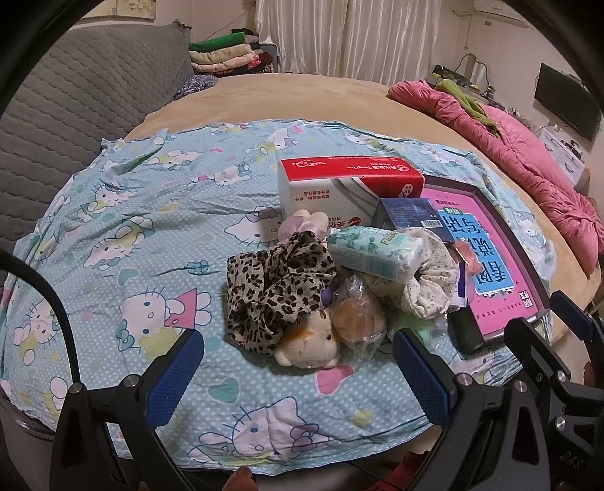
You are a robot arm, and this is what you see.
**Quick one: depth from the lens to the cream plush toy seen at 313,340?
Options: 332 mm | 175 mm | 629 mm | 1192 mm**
175 mm

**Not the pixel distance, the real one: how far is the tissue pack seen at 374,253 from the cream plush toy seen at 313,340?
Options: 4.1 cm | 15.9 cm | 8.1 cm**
8.1 cm

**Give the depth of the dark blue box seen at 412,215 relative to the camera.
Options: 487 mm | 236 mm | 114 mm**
236 mm

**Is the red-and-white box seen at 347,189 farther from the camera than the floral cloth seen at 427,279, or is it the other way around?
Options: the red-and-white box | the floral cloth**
the red-and-white box

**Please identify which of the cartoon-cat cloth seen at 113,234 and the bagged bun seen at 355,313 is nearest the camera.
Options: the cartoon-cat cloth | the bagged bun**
the bagged bun

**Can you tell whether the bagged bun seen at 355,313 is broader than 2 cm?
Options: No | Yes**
Yes

